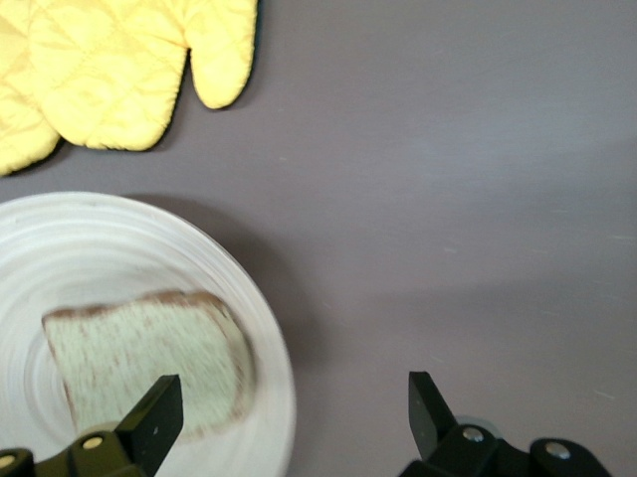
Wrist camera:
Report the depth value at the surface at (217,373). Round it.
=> 27 cm.
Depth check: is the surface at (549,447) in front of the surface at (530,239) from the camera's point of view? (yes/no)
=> Yes.
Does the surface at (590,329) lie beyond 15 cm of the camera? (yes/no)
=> Yes.
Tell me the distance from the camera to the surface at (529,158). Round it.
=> 29 cm.
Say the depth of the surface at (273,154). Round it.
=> 30 cm.
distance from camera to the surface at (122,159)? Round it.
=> 30 cm.
